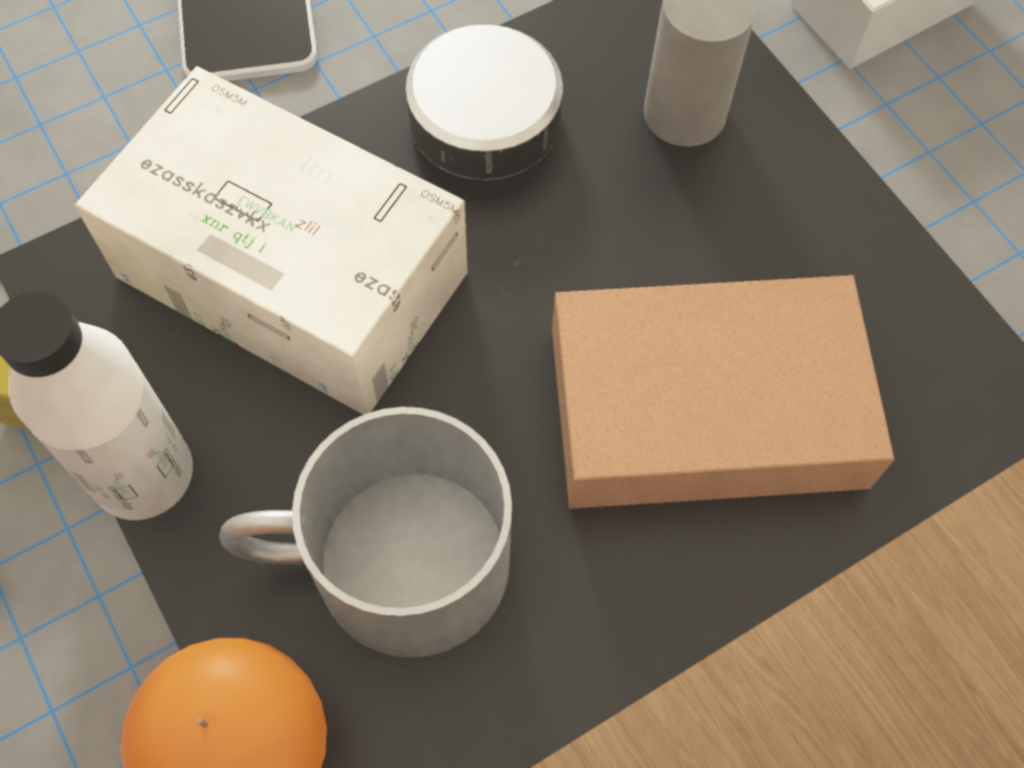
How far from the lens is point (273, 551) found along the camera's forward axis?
54.1 cm

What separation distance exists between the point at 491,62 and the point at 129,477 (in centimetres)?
29.4

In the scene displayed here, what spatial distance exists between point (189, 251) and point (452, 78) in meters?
0.180

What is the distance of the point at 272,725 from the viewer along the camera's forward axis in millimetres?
467

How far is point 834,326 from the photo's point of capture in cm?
57.6

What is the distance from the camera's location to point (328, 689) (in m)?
0.541

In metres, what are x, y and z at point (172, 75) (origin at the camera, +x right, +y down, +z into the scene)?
(-0.196, -0.178, 0.687)

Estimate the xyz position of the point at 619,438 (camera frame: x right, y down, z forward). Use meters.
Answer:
(0.050, 0.025, 0.550)

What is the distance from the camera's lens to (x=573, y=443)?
54.9 cm

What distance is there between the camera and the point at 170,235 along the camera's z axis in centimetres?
56.0

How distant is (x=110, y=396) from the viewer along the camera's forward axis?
47.8 cm

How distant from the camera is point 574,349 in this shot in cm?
56.9

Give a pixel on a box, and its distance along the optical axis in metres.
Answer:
[717, 392], 0.561 metres

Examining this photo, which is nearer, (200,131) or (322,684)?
(322,684)

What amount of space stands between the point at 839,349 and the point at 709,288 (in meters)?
0.069

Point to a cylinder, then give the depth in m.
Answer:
(696, 67), 0.610 m

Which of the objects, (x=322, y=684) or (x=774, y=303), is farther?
(x=774, y=303)

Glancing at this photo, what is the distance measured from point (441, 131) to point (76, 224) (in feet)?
0.668
